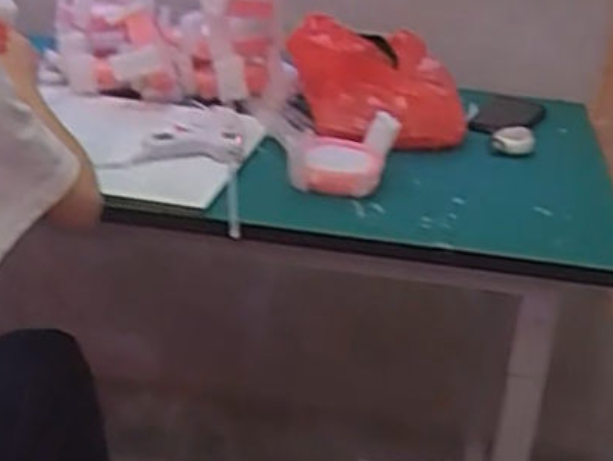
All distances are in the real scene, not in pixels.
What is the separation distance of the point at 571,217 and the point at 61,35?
79.2 centimetres

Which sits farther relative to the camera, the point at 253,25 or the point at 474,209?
the point at 253,25

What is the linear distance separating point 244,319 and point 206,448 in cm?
35.8

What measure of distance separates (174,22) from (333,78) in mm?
308

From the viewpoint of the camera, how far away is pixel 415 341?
1.623 metres

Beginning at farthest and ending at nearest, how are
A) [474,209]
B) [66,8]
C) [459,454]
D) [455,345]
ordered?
1. [459,454]
2. [455,345]
3. [66,8]
4. [474,209]

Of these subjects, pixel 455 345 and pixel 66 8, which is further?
pixel 455 345

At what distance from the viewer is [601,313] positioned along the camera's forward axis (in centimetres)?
148.7

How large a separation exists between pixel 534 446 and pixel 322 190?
100.6cm

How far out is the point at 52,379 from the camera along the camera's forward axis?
3.718ft

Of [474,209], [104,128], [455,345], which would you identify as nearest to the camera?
[474,209]

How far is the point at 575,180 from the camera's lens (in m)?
1.024

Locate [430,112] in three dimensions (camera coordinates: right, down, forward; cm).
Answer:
(16.1, -15.3, 116.2)

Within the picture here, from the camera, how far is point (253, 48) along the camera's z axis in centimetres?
127.2

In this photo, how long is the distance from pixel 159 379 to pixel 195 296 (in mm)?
251

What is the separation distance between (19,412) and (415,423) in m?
0.871

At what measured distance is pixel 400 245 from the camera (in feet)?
2.966

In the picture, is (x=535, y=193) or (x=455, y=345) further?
(x=455, y=345)

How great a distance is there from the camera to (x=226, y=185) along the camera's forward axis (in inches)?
38.64

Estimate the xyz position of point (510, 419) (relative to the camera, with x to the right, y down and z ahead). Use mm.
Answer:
(381, 353, 1674)

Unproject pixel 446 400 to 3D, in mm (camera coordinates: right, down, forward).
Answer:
(263, 320, 1689)

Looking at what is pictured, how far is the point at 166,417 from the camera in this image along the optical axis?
6.283ft

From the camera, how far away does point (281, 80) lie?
124.8 centimetres
